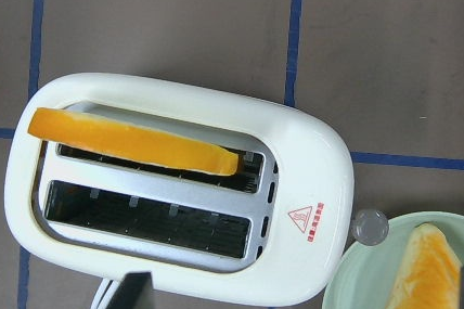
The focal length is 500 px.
Relative to the hand, does the white two-slot toaster at (255, 237) fall on the left or right?
left
Would moving the gripper 7 centimetres in its pointing direction leave it still before the white two-slot toaster at (255, 237)?
yes
